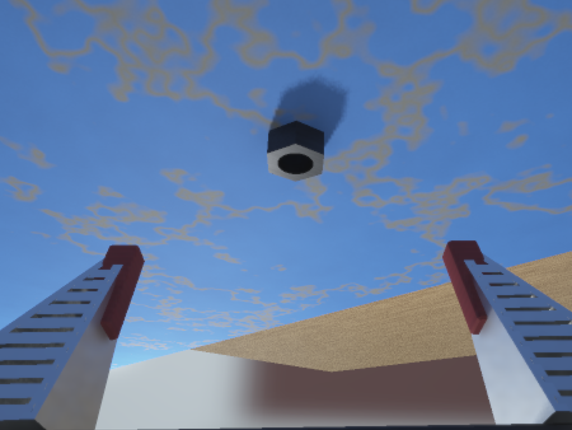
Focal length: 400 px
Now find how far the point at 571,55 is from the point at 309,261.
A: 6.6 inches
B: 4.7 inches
A: 6.6 inches

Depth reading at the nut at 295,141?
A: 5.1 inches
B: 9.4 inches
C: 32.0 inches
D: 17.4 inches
A: 5.1 inches

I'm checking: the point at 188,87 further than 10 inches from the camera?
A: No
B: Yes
A: No

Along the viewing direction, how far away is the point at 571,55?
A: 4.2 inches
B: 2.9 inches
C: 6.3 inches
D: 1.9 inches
A: 4.2 inches

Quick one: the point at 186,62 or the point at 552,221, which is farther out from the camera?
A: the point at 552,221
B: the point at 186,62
A: the point at 552,221

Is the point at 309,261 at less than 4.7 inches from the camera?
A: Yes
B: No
B: No

